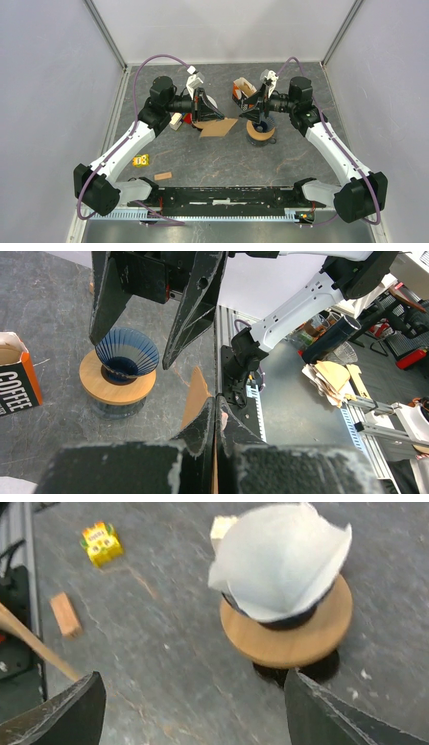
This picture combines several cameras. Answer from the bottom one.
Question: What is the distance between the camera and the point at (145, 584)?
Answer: 57.0 cm

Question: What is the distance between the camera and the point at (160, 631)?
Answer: 52.1 cm

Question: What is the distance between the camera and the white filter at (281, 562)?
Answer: 36.3 cm

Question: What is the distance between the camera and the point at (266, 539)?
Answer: 35.2 cm

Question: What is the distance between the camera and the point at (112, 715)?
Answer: 47.1 cm

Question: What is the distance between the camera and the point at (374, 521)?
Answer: 54.1 cm

